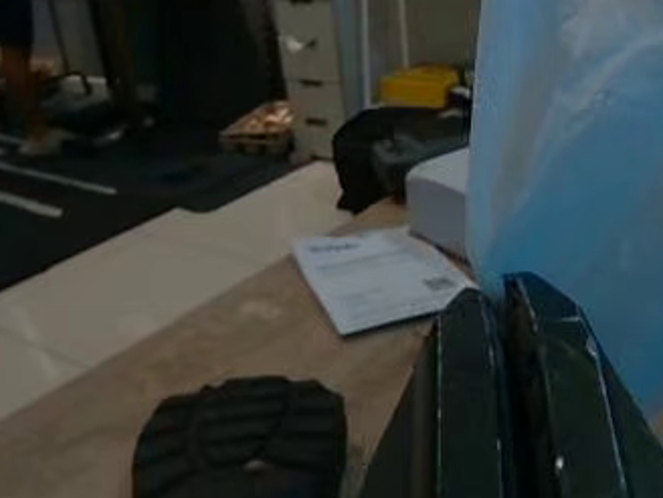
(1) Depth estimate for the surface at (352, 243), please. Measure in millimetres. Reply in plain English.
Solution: The surface at (352, 243) appears at a camera distance of 606 millimetres.
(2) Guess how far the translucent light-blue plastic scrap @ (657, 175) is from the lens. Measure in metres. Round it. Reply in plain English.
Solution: The range from the camera to the translucent light-blue plastic scrap @ (657, 175) is 0.12 metres.
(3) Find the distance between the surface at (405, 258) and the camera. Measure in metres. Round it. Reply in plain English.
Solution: Looking through the camera, the surface at (405, 258) is about 0.58 metres away.
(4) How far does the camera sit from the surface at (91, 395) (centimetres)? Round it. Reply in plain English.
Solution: The surface at (91, 395) lies at roughly 48 centimetres from the camera.
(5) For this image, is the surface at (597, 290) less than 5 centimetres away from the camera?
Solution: no
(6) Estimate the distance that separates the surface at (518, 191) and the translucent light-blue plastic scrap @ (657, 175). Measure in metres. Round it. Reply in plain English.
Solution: The actual distance between the surface at (518, 191) and the translucent light-blue plastic scrap @ (657, 175) is close to 0.02 metres.
